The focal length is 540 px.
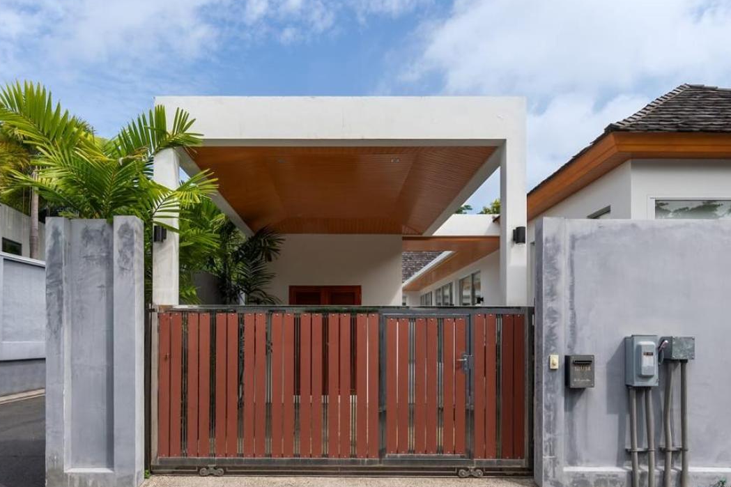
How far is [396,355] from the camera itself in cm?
550

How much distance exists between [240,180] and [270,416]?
4470mm

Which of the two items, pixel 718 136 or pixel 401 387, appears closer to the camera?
pixel 401 387

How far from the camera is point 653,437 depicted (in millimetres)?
4951

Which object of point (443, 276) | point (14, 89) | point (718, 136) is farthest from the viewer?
point (443, 276)

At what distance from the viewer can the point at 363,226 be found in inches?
488

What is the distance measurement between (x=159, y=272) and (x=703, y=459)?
5849 millimetres

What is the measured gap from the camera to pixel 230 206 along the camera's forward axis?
10.1 m

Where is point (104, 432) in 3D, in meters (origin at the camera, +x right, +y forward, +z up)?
(-2.42, 4.77, -1.75)

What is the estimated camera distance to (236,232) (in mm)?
11382

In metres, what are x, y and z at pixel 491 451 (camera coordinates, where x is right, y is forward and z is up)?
(1.27, 5.37, -2.10)

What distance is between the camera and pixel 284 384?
5.32 m

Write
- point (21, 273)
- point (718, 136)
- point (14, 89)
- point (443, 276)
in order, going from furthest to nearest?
point (443, 276) → point (21, 273) → point (718, 136) → point (14, 89)

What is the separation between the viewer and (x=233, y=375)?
534 centimetres

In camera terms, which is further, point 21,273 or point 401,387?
point 21,273

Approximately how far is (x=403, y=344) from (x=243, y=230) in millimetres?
6962

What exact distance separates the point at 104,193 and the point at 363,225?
24.2ft

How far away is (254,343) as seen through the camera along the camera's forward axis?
5426 millimetres

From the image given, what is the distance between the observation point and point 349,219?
11.7 m

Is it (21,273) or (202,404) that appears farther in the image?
(21,273)

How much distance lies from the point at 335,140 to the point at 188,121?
5.69 feet

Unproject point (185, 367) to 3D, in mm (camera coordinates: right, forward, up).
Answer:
(-1820, 5313, -1258)

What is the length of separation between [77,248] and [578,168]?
23.2 ft
